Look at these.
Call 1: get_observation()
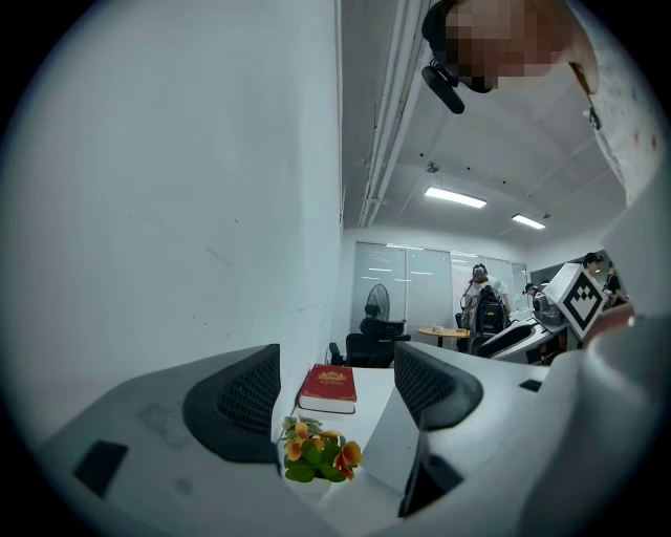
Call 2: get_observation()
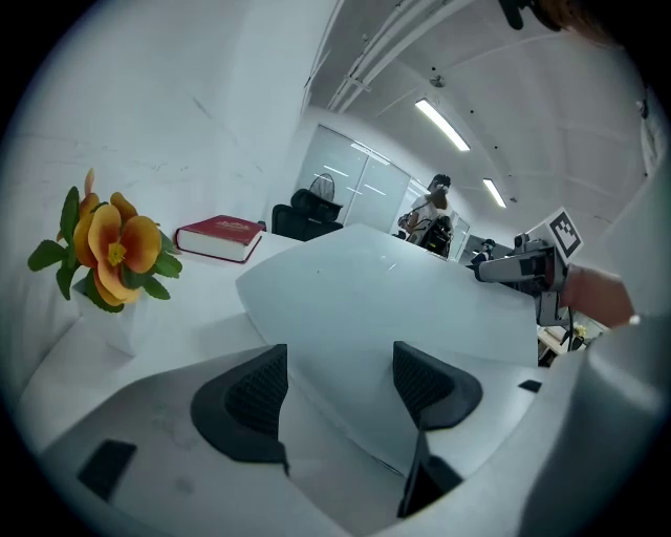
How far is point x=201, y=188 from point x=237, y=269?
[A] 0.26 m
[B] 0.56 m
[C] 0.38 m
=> [A] 0.26 m
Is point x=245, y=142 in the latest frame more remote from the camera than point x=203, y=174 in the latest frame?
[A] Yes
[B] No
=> [A] Yes
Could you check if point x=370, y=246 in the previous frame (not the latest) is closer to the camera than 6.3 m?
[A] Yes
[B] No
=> [A] Yes
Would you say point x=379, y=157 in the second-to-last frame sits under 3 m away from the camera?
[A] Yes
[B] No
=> [A] Yes
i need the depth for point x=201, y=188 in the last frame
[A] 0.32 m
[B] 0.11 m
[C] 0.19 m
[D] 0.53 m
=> [A] 0.32 m
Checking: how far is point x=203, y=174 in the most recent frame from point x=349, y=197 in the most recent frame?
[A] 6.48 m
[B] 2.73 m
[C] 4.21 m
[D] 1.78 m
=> [B] 2.73 m
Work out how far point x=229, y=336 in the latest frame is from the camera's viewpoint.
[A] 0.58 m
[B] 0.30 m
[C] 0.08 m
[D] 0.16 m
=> [D] 0.16 m
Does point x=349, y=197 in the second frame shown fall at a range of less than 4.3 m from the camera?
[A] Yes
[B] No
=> [A] Yes
